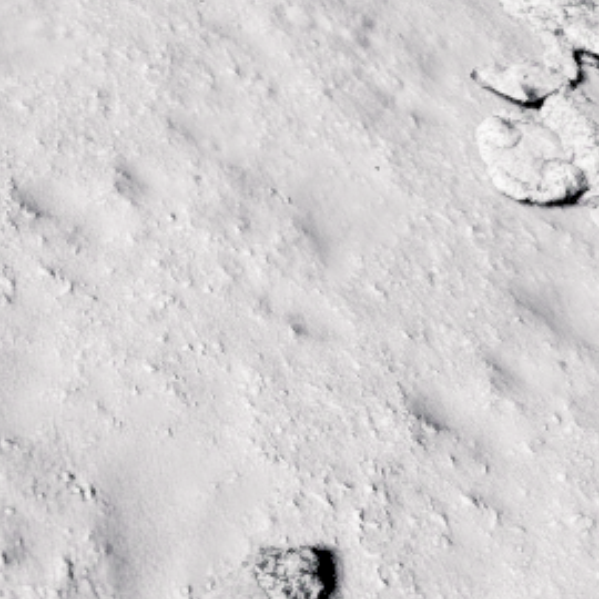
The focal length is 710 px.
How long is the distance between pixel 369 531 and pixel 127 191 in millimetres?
4044

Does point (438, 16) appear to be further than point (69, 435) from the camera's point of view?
Yes

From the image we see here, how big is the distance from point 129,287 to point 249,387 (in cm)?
144

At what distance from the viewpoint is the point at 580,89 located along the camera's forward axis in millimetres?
10712

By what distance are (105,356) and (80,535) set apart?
64.5 inches

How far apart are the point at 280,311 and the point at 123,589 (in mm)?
3151

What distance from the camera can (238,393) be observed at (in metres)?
6.12

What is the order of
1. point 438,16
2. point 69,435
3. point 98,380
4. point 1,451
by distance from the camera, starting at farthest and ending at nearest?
1. point 438,16
2. point 98,380
3. point 69,435
4. point 1,451

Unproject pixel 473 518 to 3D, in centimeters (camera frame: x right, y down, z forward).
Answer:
(143, 188, 622)

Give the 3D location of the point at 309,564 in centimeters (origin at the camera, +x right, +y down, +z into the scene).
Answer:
(6, 199, 520)

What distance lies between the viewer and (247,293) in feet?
22.7

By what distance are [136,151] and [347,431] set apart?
3739 mm

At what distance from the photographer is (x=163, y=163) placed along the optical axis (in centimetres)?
771

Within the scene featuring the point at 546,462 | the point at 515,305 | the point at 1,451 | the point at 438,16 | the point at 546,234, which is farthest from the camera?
the point at 438,16

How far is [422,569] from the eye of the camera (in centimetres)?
570

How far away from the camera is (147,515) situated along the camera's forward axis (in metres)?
5.06

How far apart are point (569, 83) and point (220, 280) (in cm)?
653

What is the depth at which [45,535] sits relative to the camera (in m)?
4.64

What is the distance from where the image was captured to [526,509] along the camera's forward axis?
6.51 meters

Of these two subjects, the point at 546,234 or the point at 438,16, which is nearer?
the point at 546,234

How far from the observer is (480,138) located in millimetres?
9752

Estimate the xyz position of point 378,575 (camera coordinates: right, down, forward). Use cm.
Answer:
(59, 216, 551)
